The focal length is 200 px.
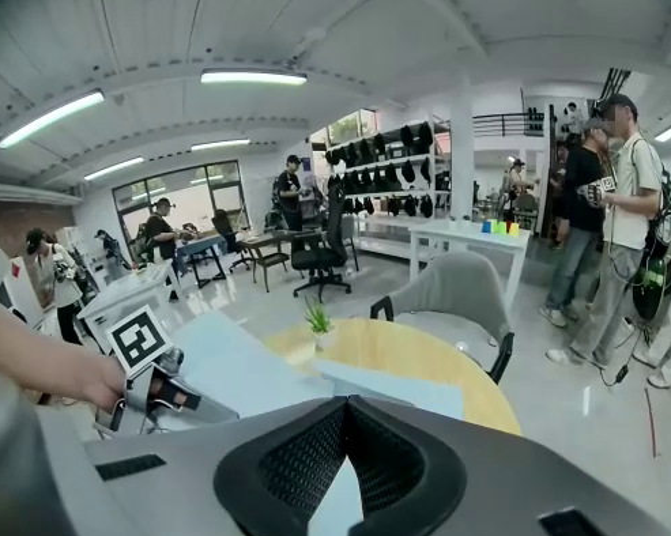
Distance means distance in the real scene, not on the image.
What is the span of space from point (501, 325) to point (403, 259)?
2.680m

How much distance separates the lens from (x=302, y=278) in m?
2.894

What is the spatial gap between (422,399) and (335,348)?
242 mm

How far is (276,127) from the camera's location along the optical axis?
3953 millimetres

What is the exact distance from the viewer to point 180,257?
9.588 feet

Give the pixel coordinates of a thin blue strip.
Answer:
[330,529]

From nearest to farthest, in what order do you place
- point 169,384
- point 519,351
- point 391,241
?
point 169,384, point 519,351, point 391,241

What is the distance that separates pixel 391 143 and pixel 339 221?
1.524m

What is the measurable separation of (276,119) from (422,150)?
331.5cm

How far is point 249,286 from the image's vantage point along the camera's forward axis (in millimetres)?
2918

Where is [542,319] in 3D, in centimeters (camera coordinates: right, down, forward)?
(193.4, 42.2, 135.6)

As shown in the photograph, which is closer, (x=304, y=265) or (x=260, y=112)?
(x=304, y=265)

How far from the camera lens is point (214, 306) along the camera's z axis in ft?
8.140

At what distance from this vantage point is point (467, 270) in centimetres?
72.8

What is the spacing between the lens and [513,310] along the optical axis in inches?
61.24

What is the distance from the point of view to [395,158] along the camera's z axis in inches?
100.48

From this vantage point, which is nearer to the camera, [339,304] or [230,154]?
[339,304]

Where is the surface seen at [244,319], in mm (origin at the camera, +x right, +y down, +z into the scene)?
(-981, 526, 2079)
